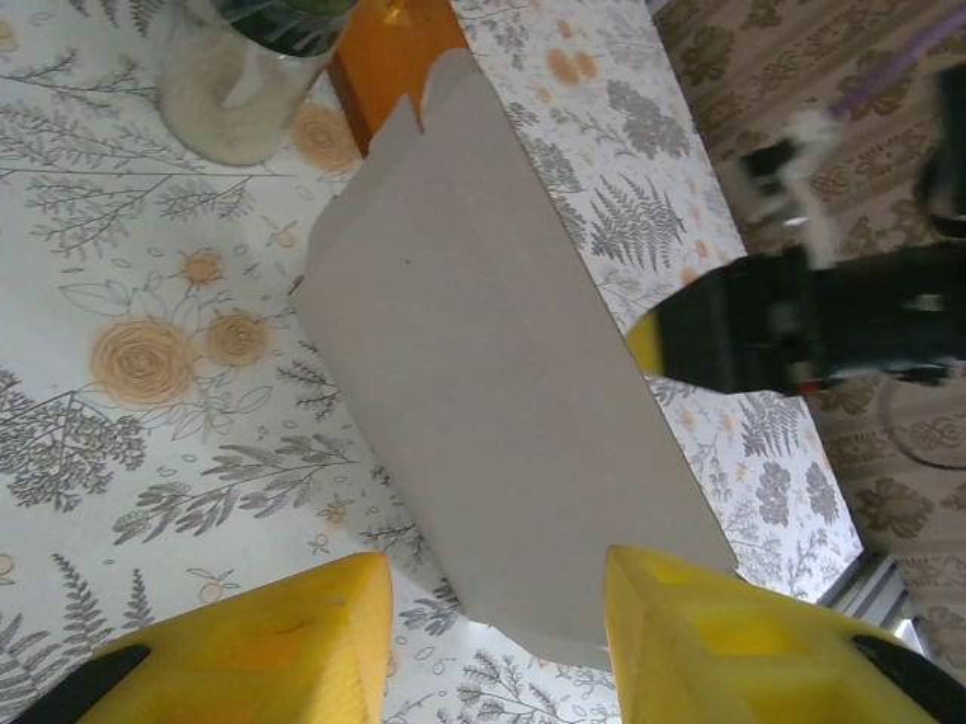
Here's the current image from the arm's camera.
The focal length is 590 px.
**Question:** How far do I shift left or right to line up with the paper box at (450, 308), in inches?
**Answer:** Left by 0.6 inches

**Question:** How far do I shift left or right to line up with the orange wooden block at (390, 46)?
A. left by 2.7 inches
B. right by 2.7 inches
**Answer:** A

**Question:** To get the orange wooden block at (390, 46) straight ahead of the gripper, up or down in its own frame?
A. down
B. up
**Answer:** B

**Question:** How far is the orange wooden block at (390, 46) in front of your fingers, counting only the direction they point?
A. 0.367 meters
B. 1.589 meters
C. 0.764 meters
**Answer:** A

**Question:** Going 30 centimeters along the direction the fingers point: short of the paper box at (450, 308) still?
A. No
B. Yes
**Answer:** A

